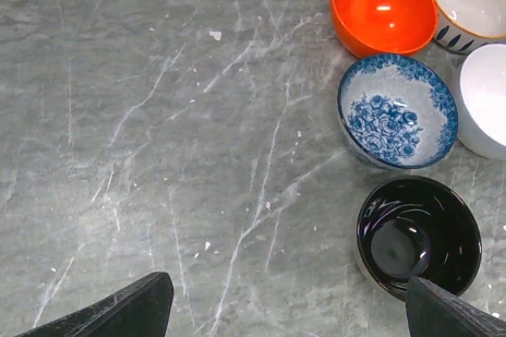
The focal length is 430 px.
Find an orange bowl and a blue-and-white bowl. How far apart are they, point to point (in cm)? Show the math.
Orange bowl: pixel (382, 8), depth ≈ 45.9 cm
Blue-and-white bowl: pixel (396, 111), depth ≈ 44.1 cm
Offset in the image plane ≈ 11.9 cm
Depth offset = 45.9 - 44.1 = 1.8 cm
Straight-line distance = √(offset in the image plane² + depth offset²) = √(11.9² + 1.8²) = 12.0 cm
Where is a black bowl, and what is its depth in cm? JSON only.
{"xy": [420, 236], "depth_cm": 40.4}
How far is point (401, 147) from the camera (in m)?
0.432
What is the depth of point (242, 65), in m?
0.434
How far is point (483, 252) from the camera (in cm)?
43.4
